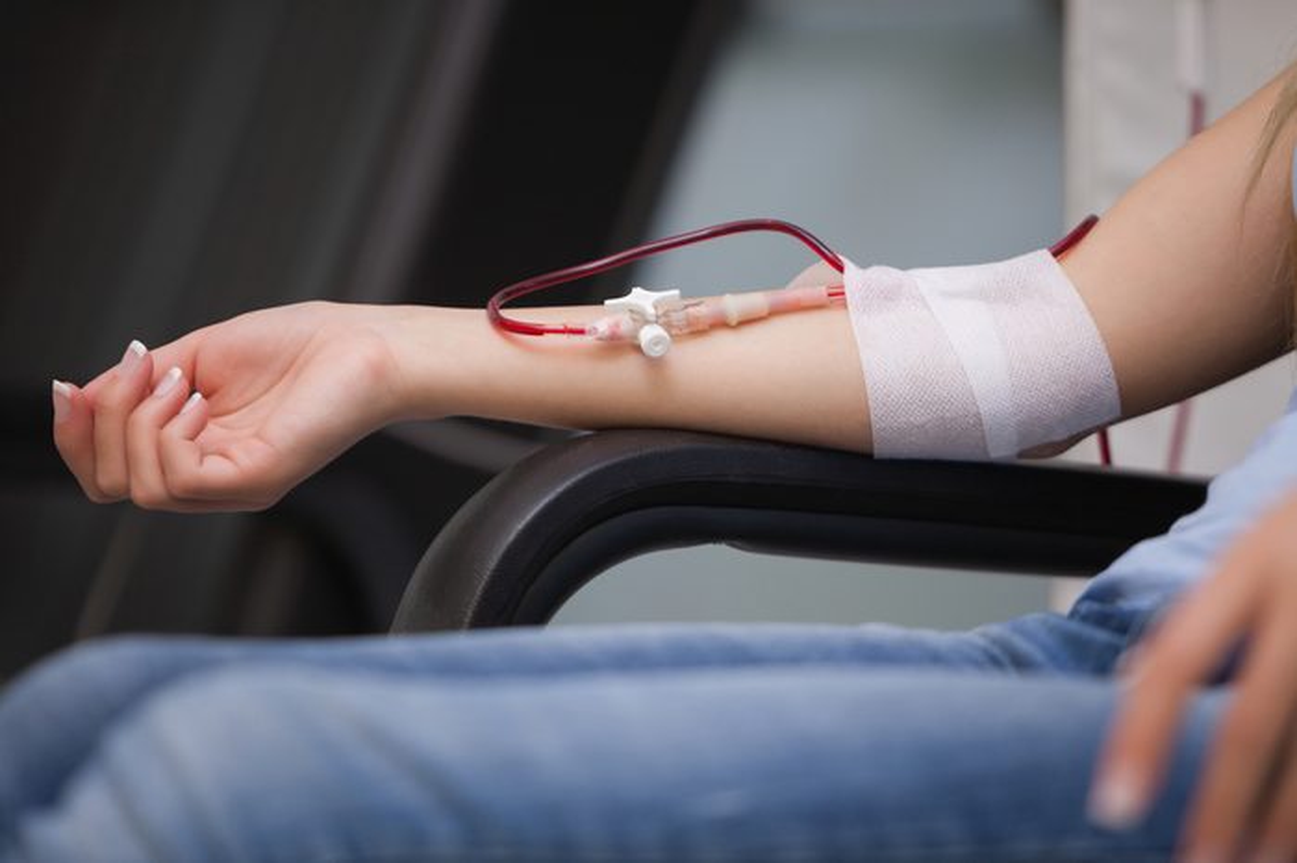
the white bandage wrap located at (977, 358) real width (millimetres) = 95
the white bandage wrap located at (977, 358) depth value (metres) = 0.866
